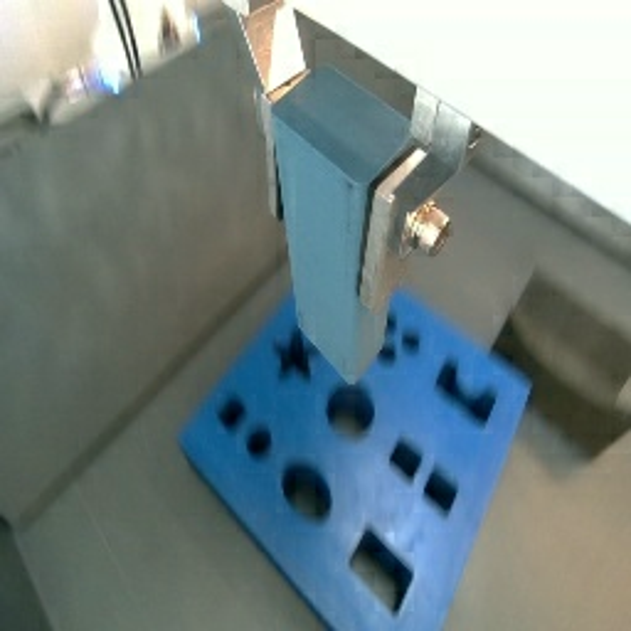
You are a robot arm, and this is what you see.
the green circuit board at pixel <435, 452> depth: not in this picture
